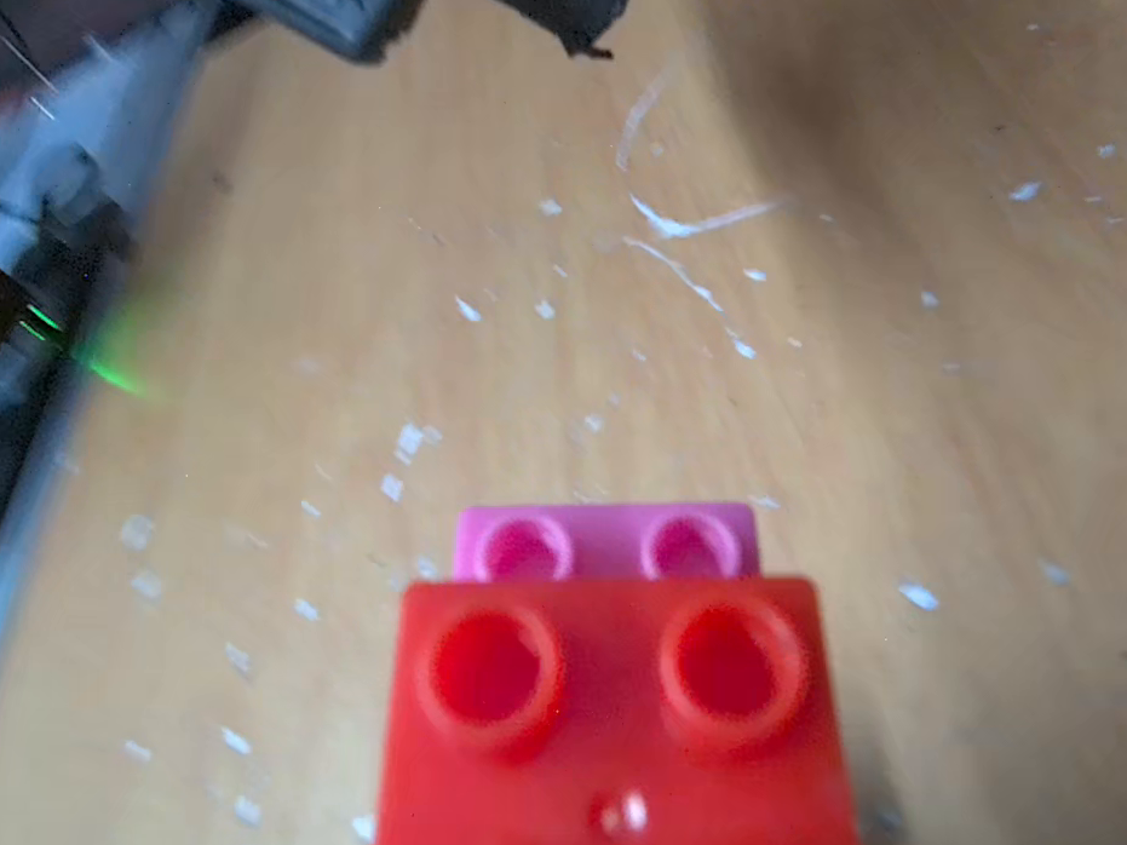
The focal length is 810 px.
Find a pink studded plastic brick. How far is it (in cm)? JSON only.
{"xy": [592, 540], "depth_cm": 8.0}
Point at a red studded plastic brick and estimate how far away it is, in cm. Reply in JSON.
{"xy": [665, 803], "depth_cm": 6.0}
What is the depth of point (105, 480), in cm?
30.1
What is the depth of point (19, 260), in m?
0.393
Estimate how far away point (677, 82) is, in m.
0.291
